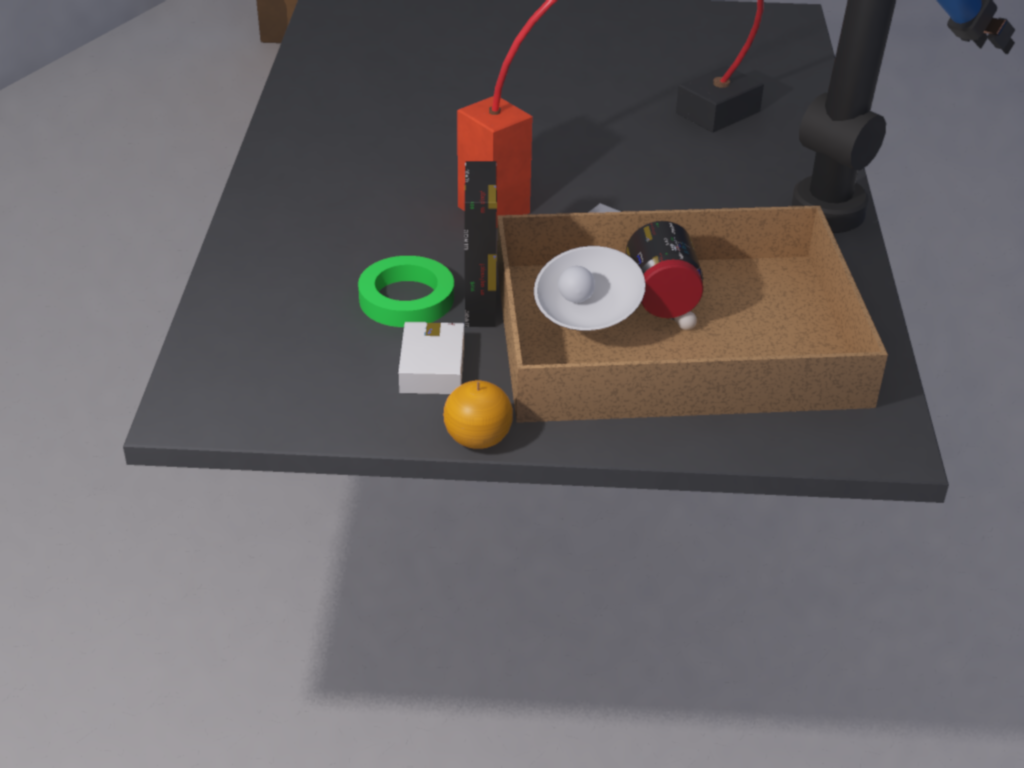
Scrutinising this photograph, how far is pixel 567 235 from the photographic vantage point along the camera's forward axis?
5.853 feet

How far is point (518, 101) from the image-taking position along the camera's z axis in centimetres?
214.5

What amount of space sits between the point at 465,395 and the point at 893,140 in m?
2.609

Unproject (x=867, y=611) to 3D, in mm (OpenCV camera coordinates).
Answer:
(620, 397, 2525)

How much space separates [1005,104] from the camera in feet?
13.030

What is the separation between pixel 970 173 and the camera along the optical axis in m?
3.683

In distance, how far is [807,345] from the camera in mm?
1690

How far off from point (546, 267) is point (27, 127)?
2537 mm

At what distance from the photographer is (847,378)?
5.175 ft

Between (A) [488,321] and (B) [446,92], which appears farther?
(B) [446,92]

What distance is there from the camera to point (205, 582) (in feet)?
8.381

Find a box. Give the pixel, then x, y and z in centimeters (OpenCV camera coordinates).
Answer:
(431,358), at (-9.0, -2.8, 161.6)

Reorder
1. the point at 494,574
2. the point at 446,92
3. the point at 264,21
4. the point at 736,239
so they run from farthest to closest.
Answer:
the point at 264,21 > the point at 494,574 > the point at 446,92 > the point at 736,239

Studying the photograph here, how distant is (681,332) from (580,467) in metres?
0.265

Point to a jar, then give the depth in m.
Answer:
(667,268), 1.647 m

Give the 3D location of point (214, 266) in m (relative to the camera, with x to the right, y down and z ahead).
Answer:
(-0.370, -0.146, 1.802)

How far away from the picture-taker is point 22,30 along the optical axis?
3945 millimetres

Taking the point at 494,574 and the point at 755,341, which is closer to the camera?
the point at 755,341

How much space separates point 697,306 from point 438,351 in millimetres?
334
